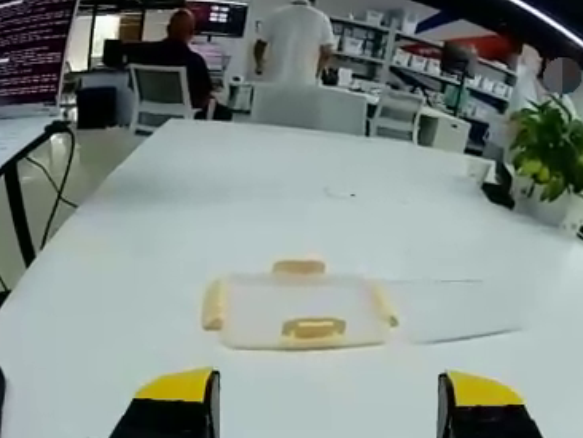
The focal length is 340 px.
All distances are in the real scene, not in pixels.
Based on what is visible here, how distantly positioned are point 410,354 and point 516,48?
7355 millimetres

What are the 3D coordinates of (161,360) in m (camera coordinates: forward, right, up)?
(0.270, -0.120, -0.127)

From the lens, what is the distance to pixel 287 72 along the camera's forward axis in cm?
251.3

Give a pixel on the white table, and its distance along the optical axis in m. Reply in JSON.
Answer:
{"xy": [305, 191], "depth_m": 0.657}

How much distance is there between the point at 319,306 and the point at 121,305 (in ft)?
0.717

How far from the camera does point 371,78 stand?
19.053ft

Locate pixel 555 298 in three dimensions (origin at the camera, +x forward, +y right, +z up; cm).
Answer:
(40.9, 42.1, -13.1)

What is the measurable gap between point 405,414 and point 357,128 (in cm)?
120.4

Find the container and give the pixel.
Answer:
(298, 309)

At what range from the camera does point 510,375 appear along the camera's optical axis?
0.278 m

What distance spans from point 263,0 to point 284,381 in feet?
20.525

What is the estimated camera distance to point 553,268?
49.6 centimetres

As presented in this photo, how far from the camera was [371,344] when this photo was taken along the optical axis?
0.319m

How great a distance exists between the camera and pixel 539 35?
4455mm

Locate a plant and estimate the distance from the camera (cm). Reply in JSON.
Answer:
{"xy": [563, 152], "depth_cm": 63.2}

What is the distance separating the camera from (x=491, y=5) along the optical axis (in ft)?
14.286

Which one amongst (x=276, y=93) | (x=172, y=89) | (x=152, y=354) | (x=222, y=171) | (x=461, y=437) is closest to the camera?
(x=461, y=437)

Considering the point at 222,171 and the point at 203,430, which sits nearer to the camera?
the point at 203,430

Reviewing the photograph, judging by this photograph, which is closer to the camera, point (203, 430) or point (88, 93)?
point (203, 430)

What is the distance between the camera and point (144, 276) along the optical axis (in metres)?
0.371
